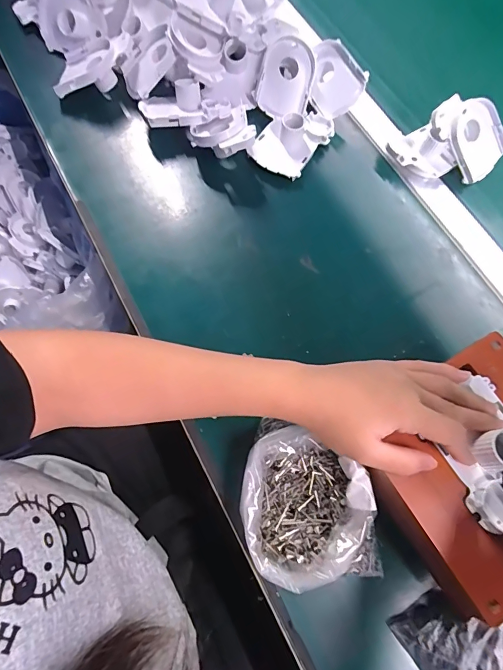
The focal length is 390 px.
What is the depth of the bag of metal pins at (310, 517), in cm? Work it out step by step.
Endpoints: (299, 427), (299, 594)
Real size ≈ 13.3 cm
Size in the image = 594 - 427 = 167 px
Distance = focal length × real size / size in the image = 390 × 13.3 / 167 = 31.1 cm
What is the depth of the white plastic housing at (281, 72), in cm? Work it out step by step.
Endpoints: (294, 36), (275, 118)
Real size ≈ 10.3 cm
Size in the image = √((294 - 275)² + (118 - 36)²) = 84 px
Distance = focal length × real size / size in the image = 390 × 10.3 / 84 = 47.8 cm
